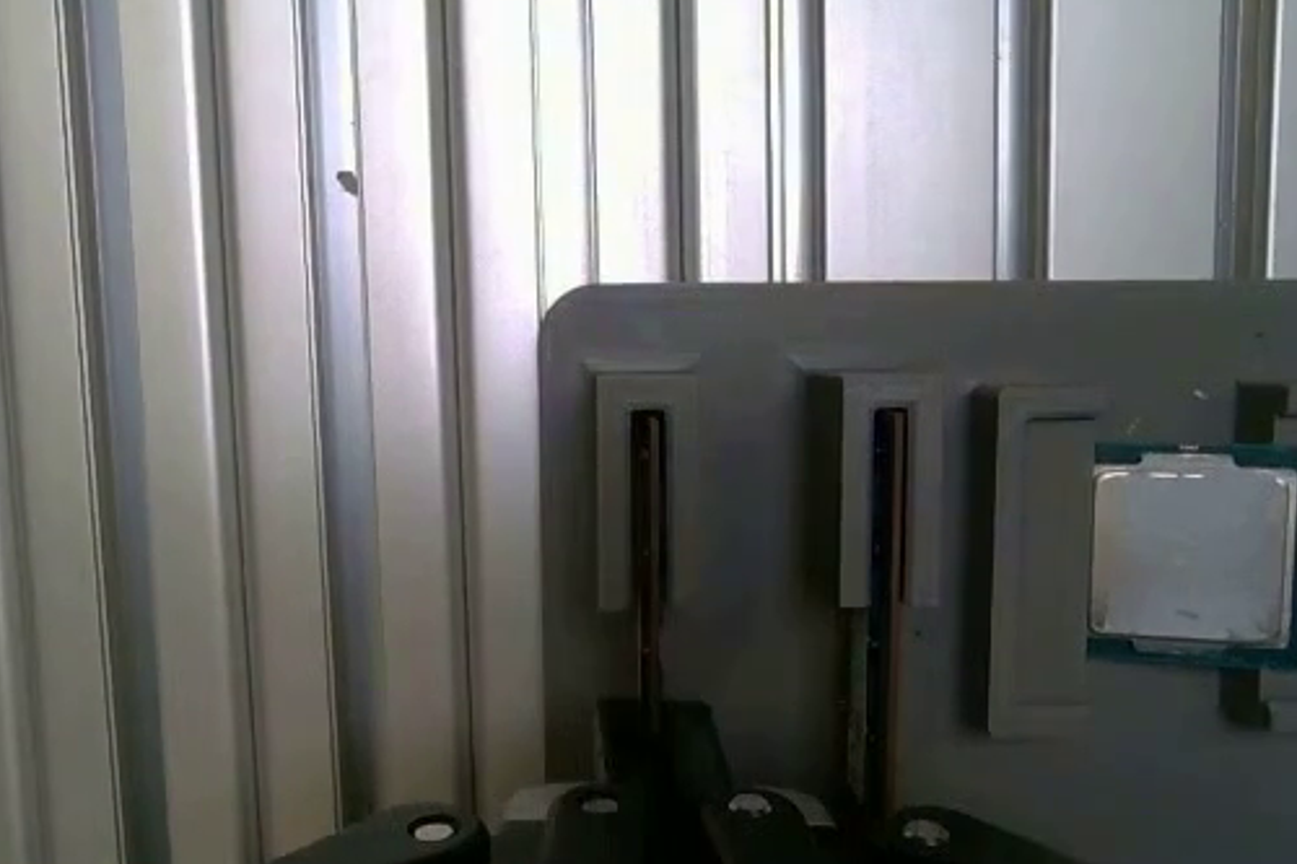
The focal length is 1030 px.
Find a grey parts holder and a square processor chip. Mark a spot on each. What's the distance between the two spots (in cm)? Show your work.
Grey parts holder: pixel (1254, 803), depth ≈ 17.9 cm
Square processor chip: pixel (1202, 559), depth ≈ 16.6 cm
Gap in the image plane ≈ 4.8 cm
Depth gap = 17.9 - 16.6 = 1.3 cm
Distance = sqrt(gap in the image plane^2 + depth gap^2) = sqrt(4.8^2 + 1.3^2) = 5.0 cm
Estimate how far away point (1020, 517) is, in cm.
16.6
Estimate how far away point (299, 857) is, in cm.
10.1
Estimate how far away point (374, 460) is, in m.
0.18
